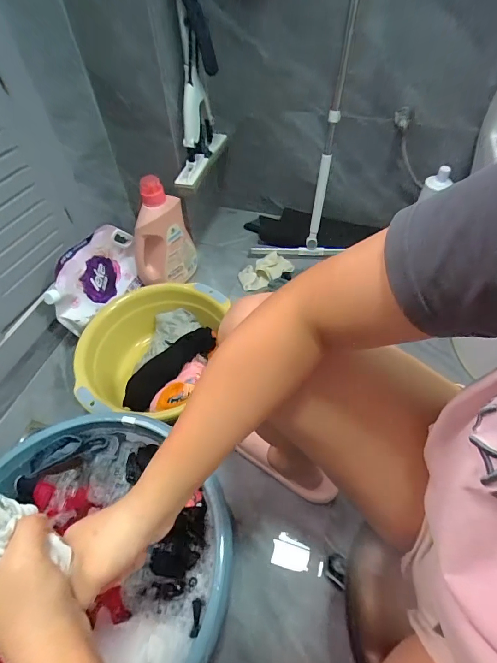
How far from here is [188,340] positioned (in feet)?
2.89

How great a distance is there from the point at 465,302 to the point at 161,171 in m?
1.08

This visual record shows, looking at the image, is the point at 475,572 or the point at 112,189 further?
the point at 112,189

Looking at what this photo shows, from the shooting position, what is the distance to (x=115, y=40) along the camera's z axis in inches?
33.88

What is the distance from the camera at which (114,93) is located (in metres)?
0.96

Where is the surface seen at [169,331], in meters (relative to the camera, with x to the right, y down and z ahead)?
(-0.211, 0.001, 0.946)

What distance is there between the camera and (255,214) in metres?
1.36

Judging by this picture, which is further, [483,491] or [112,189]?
[112,189]

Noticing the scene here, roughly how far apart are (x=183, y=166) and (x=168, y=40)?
0.962ft

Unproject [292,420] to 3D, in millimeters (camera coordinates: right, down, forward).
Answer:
(51, 103, 410)

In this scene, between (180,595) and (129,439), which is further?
(129,439)

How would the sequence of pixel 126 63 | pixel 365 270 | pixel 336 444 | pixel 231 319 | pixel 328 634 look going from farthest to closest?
pixel 126 63
pixel 328 634
pixel 231 319
pixel 336 444
pixel 365 270

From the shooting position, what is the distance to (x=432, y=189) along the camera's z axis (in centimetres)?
98.6

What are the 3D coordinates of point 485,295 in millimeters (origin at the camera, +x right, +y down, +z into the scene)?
(146, -22, 218)

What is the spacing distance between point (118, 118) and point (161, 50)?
240 mm

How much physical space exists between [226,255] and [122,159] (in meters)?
0.44

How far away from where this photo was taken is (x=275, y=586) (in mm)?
637

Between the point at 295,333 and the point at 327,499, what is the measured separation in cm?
51.5

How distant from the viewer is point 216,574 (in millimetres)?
523

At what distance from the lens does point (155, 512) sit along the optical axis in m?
0.31

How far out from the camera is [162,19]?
82.5cm

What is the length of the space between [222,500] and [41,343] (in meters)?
0.73

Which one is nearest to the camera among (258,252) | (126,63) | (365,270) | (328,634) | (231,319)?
(365,270)
